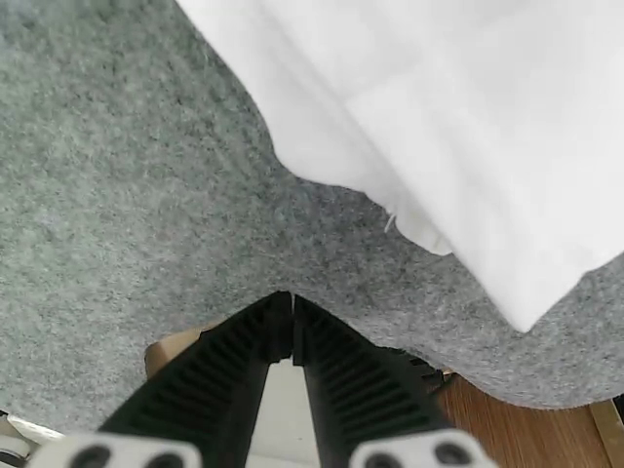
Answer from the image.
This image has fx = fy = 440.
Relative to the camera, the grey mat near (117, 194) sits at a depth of 7.3 inches.
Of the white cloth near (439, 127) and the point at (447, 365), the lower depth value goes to the white cloth near (439, 127).
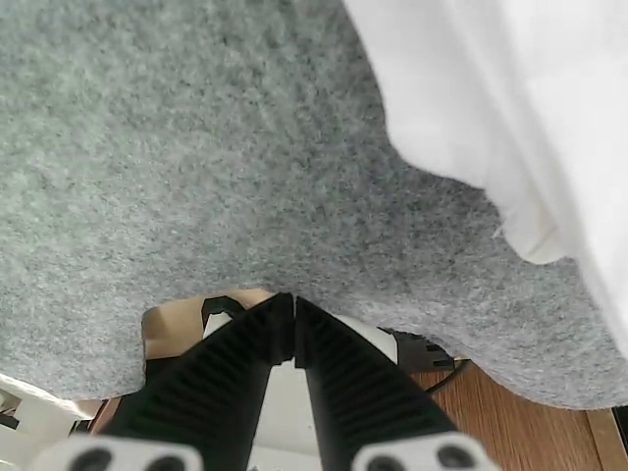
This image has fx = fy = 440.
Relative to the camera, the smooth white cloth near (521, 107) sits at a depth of 2.6 inches.
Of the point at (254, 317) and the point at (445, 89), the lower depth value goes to the point at (445, 89).
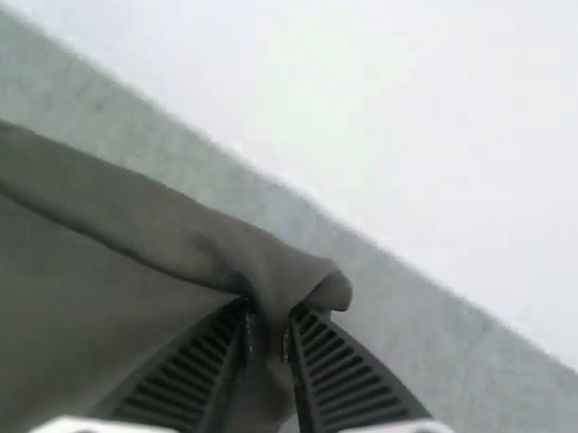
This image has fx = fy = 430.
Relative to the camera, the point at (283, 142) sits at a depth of 13.1 inches.
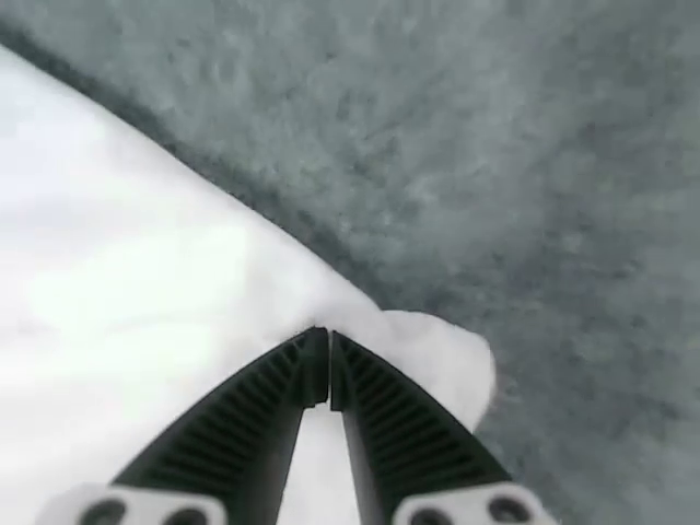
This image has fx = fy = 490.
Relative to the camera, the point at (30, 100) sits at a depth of 4.4 inches.
